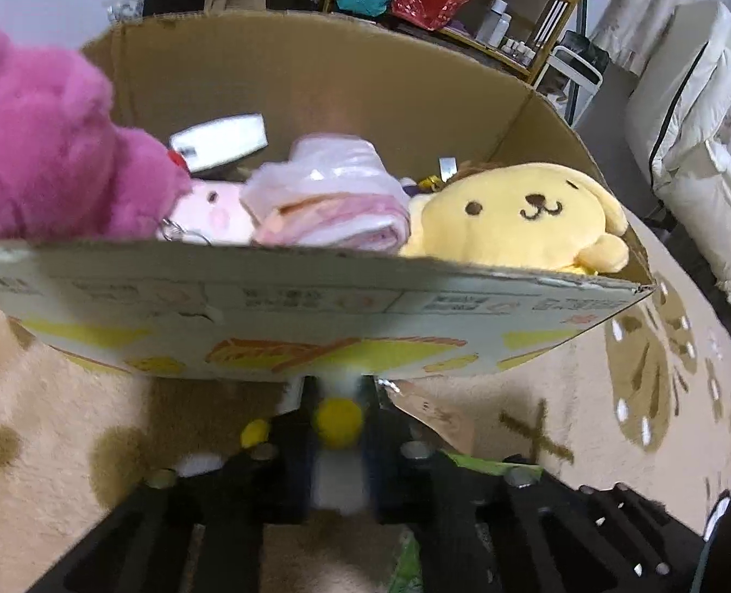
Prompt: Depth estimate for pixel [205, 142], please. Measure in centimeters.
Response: About 12.1 centimeters

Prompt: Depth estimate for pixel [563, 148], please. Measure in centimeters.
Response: About 15.0 centimeters

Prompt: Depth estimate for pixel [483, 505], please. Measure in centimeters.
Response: About 6.5 centimeters

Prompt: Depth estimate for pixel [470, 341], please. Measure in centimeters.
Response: About 11.4 centimeters

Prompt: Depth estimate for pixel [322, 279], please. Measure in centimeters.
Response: About 6.1 centimeters

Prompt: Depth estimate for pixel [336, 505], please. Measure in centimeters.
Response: About 12.9 centimeters

